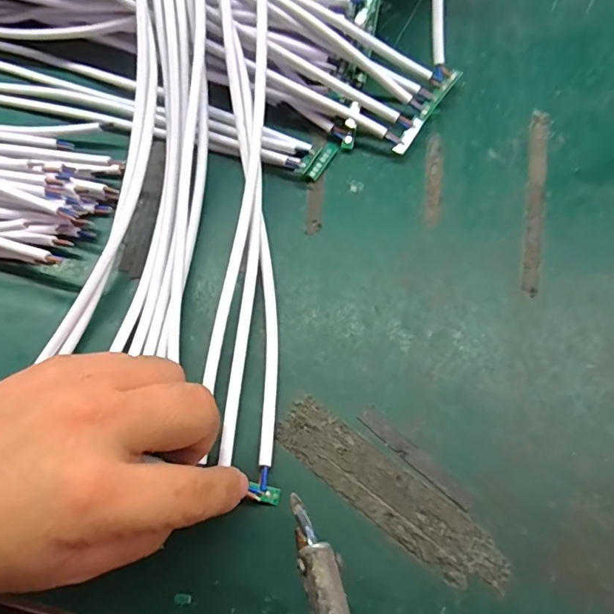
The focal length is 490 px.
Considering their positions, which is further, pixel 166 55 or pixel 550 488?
pixel 166 55

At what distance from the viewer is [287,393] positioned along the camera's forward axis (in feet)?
0.82

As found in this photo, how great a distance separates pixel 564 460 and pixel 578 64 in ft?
0.89

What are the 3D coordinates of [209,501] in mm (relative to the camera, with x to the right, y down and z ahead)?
(-37, 74, 183)

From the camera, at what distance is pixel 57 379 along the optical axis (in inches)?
7.07

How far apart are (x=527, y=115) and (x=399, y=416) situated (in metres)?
0.22

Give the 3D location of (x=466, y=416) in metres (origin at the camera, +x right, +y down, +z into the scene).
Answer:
(0.079, 0.055, 0.247)

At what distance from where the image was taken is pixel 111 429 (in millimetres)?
170

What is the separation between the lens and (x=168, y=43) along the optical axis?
0.949 feet

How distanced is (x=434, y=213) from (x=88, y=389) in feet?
0.71

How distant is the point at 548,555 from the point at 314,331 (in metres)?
0.15

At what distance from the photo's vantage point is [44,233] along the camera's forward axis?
0.28 metres

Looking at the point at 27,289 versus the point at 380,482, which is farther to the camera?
the point at 27,289

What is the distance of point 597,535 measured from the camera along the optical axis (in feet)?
0.74

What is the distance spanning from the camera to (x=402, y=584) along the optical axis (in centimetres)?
21.7

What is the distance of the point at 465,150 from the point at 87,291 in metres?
0.24

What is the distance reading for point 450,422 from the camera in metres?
0.25

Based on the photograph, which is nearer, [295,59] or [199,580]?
[199,580]

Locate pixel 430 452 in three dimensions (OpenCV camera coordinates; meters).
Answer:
(0.060, 0.070, 0.240)

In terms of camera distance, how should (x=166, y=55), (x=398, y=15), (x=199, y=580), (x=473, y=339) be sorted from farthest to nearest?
(x=398, y=15) > (x=166, y=55) > (x=473, y=339) > (x=199, y=580)

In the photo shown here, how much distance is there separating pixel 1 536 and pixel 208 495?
2.67 inches

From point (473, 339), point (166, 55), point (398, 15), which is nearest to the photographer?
point (473, 339)

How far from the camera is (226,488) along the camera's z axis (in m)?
0.19
